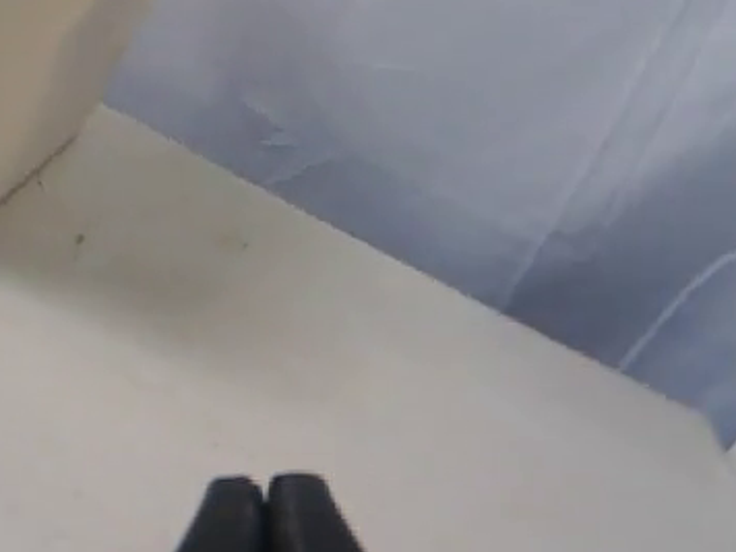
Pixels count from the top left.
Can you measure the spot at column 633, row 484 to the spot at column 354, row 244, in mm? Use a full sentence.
Between the spot at column 633, row 484 and the spot at column 354, row 244, the distance is 233mm.
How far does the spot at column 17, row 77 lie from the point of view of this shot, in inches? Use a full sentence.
In this image, the depth of the spot at column 17, row 77 is roughly 16.7in.
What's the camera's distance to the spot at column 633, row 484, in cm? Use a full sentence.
The estimated depth of the spot at column 633, row 484 from the camera is 61.7cm.
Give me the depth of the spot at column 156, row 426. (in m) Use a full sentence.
The distance from the camera to the spot at column 156, row 426 is 0.433m.
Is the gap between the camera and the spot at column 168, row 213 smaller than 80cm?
yes
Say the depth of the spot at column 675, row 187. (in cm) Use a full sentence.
The spot at column 675, row 187 appears at a camera distance of 78.3cm.
